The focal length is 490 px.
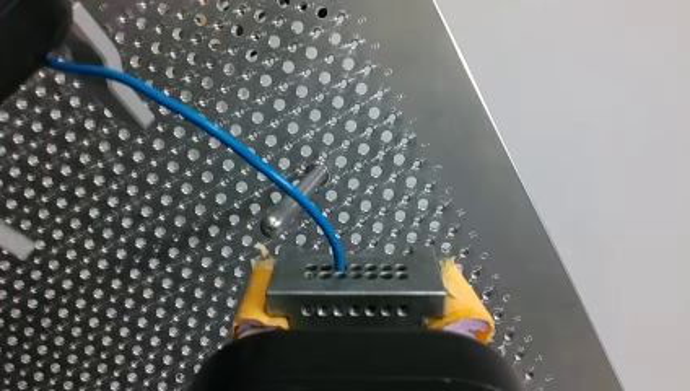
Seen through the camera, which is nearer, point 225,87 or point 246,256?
point 225,87

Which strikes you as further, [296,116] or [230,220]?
[230,220]

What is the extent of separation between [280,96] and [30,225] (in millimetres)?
242

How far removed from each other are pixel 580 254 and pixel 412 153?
0.152 m

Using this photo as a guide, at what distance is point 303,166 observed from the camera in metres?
0.382

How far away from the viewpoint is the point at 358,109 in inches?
14.43

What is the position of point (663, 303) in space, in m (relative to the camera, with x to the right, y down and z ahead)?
(0.248, 0.074, 0.386)

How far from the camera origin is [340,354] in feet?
0.270

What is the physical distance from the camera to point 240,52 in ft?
1.196

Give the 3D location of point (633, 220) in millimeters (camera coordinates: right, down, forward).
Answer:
(217, 9, 372)

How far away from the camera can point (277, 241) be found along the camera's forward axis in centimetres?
39.8

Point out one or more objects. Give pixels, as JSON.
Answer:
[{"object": "short upright post", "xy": [293, 199]}, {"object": "blue cable", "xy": [231, 142]}]

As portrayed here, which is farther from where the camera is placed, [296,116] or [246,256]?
[246,256]

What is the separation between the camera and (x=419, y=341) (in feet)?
0.280

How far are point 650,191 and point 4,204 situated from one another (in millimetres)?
515

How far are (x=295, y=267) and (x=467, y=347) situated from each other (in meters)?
0.048

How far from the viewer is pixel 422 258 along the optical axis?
4.73 inches

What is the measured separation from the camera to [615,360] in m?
0.400
